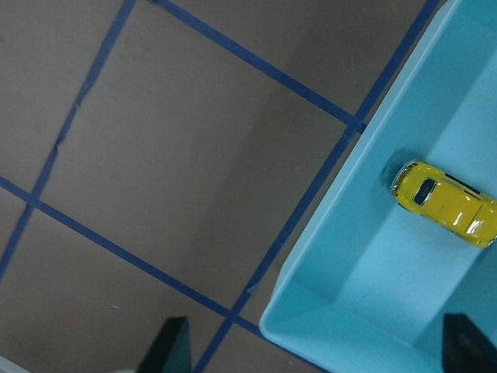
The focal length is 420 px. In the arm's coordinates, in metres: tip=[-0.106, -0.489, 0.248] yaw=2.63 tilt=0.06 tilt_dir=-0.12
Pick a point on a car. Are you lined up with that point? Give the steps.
Car: pixel (425, 190)
Spot straight below the gripper: (309, 198)
Offset right in the picture ≈ 0.103 m
Offset up in the picture ≈ 0.013 m
Picture right, in the arm's axes = (cos(yaw), sin(yaw)) = (cos(2.63), sin(2.63)) = (-0.872, 0.490)
Picture up, in the arm's axes = (-sin(yaw), cos(yaw)) = (-0.490, -0.872)
Move = offset right × picture right + offset up × picture up = 0.103 × (-0.872, 0.490) + 0.013 × (-0.490, -0.872) = (-0.096, 0.039) m
Target = tip + move = (-0.106, -0.489) + (-0.096, 0.039) = (-0.202, -0.450) m
Length of the move = √((-0.096)² + 0.039²) = 0.104 m
Lined up (within 0.02 m)? 0.104 ≥ 0.02, so no
